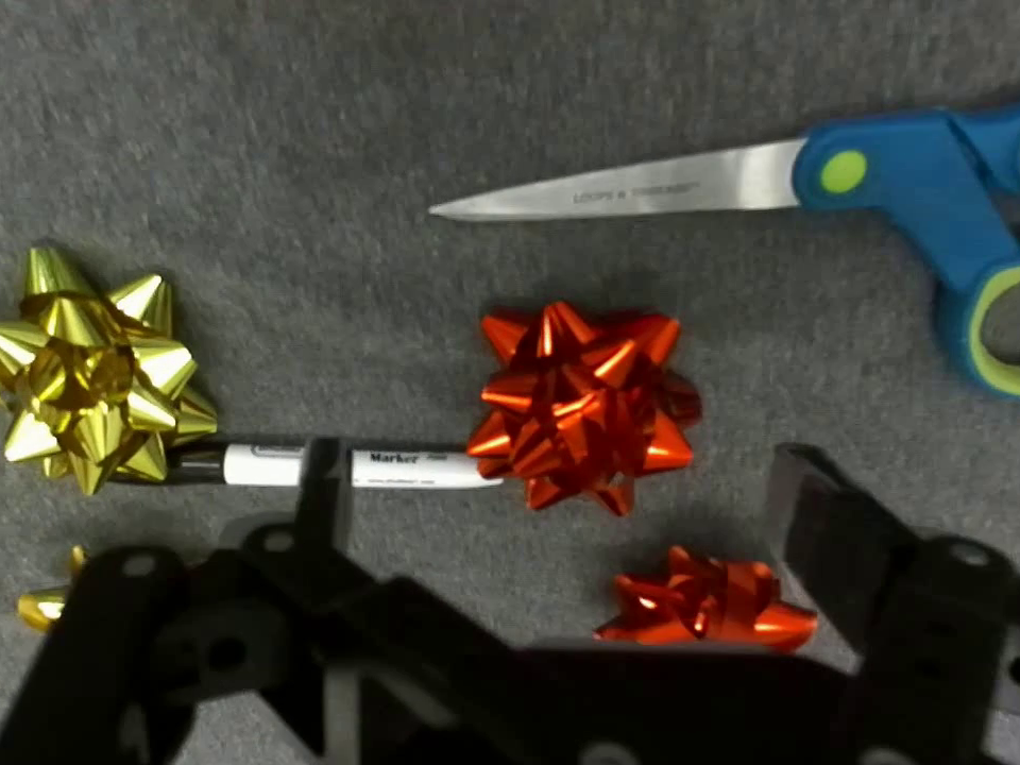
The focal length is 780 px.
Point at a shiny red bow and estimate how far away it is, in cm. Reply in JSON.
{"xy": [594, 407], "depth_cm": 20.1}
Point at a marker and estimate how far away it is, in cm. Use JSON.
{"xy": [206, 463], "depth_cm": 24.1}
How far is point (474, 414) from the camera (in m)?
0.235
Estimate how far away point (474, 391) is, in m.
0.230
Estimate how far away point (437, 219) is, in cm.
20.2
